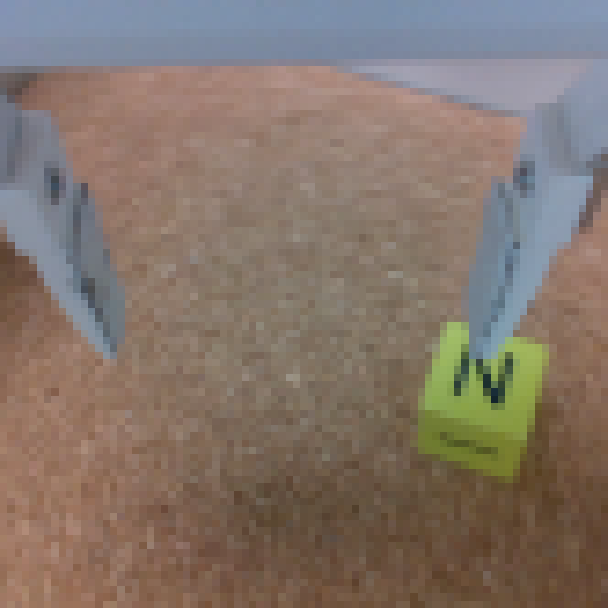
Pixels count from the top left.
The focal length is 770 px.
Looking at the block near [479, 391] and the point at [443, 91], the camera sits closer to the block near [479, 391].
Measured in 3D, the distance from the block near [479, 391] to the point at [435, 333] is two inches.
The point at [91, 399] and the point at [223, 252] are three inches apart.
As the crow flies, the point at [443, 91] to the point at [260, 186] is four inches.
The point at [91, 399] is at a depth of eleven inches.
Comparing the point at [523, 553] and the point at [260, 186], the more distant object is the point at [260, 186].
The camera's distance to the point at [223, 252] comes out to twelve inches.
